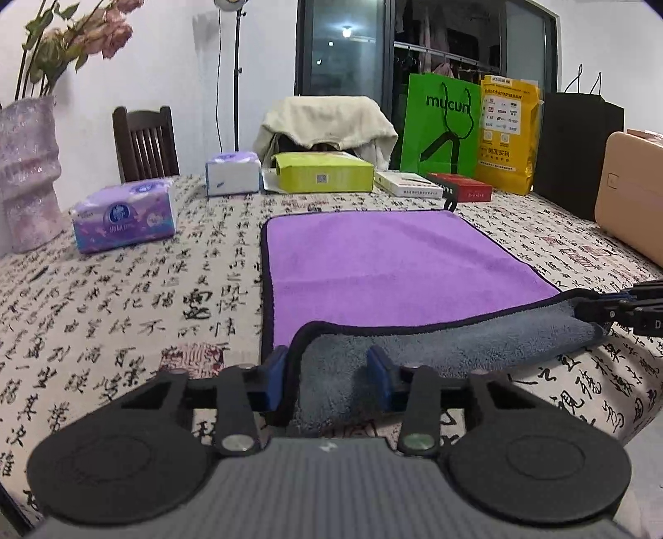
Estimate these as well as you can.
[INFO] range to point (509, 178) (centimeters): 68.1
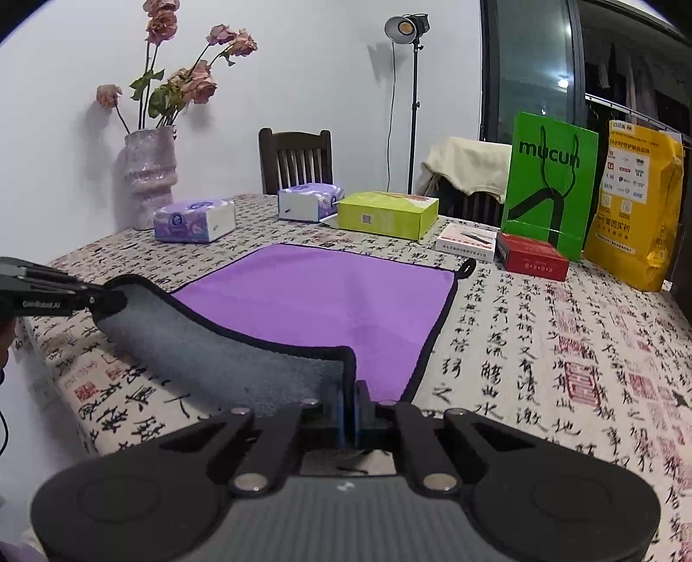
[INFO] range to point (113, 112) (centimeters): 50.5
